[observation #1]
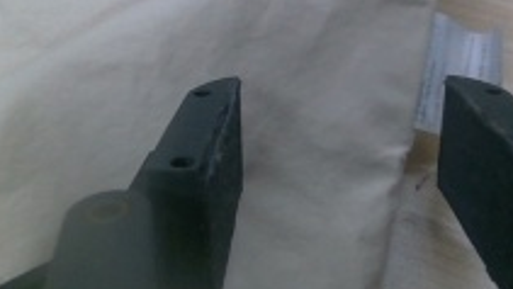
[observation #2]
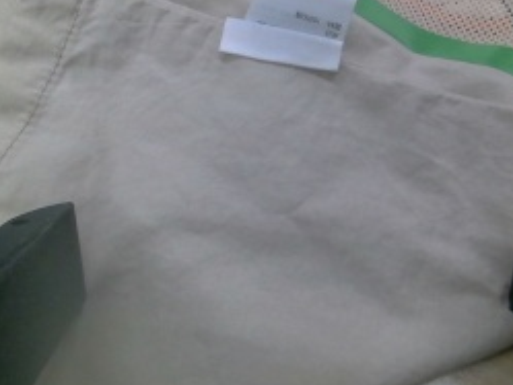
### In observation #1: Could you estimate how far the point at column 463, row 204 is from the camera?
Estimated at 3.4 inches.

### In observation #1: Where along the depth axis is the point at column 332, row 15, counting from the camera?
That's 4.9 inches.

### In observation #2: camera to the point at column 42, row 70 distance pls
The point at column 42, row 70 sits about 4.7 inches away.

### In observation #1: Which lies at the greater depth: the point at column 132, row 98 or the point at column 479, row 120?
The farther one is the point at column 132, row 98.

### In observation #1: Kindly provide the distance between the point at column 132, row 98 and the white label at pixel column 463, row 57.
It comes to 3.1 inches.

